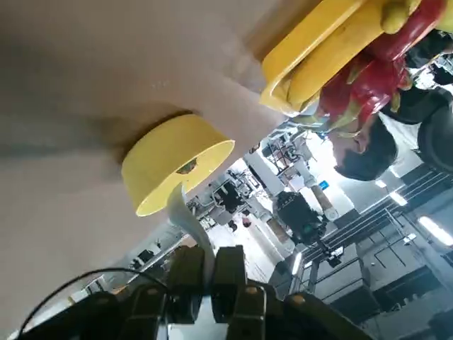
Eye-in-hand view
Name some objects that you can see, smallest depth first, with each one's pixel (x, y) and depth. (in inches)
yellow bowl: [185, 149], 8.8 in
yellow basket: [334, 32], 11.0 in

